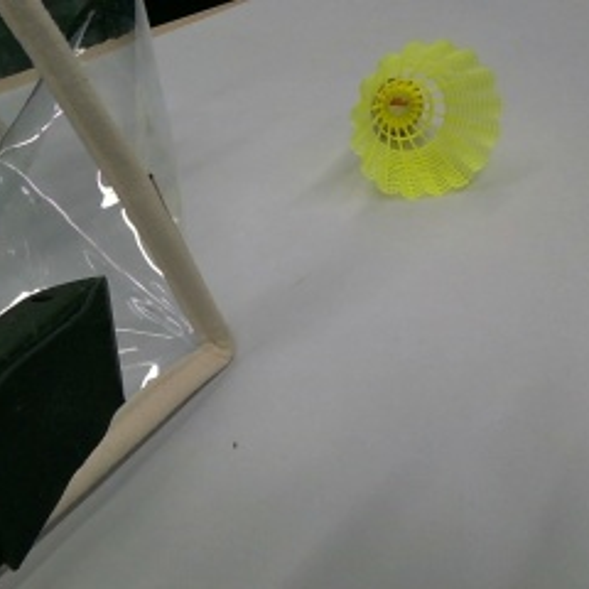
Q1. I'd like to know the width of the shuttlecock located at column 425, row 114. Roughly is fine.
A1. 6 cm.

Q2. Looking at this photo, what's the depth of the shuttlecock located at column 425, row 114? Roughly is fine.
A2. 24 cm.

